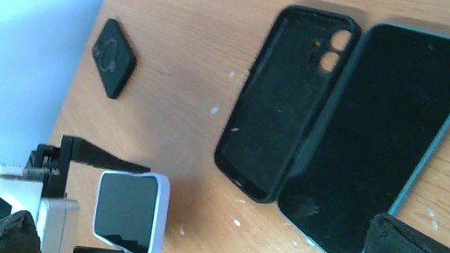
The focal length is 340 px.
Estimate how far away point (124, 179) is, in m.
0.34
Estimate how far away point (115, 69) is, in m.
0.51
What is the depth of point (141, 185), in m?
0.31
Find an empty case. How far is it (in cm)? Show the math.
Position in the image: (288, 101)
Edges: (236, 185), (326, 11)
Apparent size = √((326 - 236)² + (185 - 11)²) = 196 px
Physical size ≈ 15.2 cm
Distance = focal length · physical size / apparent size = 340 · 15.2 / 196 = 26.4 cm
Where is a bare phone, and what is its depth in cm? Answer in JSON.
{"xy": [380, 141], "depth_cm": 20.4}
